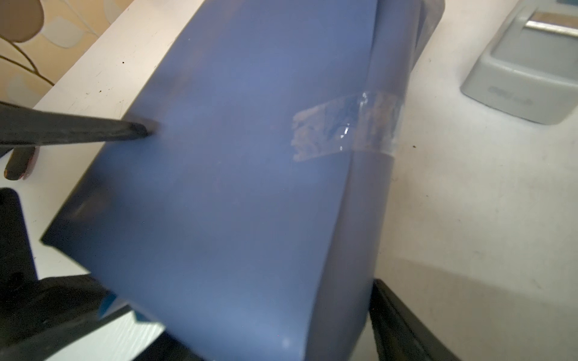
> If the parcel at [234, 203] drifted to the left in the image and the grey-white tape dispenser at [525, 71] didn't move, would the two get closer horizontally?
no
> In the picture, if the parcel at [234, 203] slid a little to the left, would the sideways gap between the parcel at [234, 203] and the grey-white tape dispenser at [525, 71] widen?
yes
